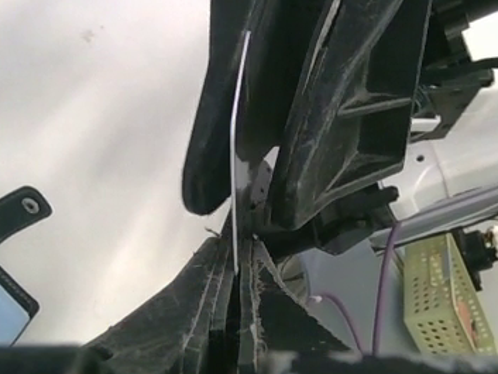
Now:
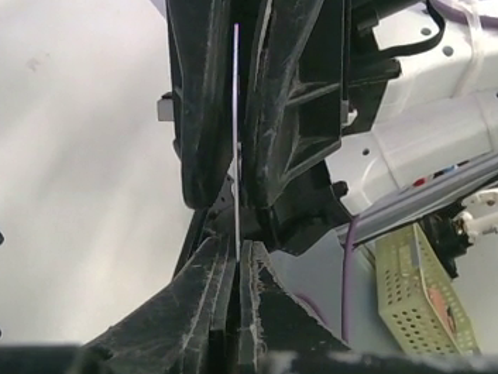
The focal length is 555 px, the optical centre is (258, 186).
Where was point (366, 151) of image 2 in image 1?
[420, 158]
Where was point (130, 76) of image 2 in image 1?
[180, 57]
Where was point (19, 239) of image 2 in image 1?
[62, 212]
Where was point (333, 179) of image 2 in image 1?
[383, 186]
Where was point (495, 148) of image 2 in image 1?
out of view
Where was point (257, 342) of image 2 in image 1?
on the gripper
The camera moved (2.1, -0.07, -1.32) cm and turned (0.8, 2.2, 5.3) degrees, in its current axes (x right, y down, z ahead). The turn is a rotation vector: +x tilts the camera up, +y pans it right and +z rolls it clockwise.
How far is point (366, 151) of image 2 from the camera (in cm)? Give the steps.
Match in image 1: (420, 158)
Lens distortion: small
Corrected for the turn = (420, 158) rotated by (-0.8, -2.2, -5.3) degrees = (394, 152)
Disparity in x = 394 - 366 = 28 px
Pixels from centre = 394 - 258 = 136 px
Depth = (focal length · move right - pixels from centre · move ahead) / disparity = (555 · 2.1 - 136 · (-1.32)) / 28 = (1165.5 - (-179.52)) / 28 = 1345.02 / 28 = 48.0 cm
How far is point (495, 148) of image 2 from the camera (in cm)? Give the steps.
Match in image 1: out of view, so can't triangulate
Depth by eye ≈ 46.1 cm
